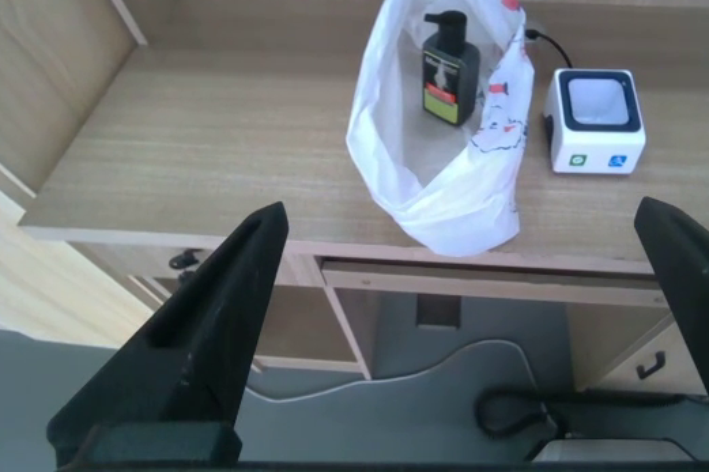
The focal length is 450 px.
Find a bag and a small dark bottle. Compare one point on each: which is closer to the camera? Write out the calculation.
Bag: pixel (455, 208), depth ≈ 40.9 cm
Small dark bottle: pixel (452, 57), depth ≈ 49.7 cm
Depths: 40.9 < 49.7
Closer: bag
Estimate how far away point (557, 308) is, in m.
1.201
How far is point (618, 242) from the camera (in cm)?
48.2
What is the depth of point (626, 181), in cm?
52.7
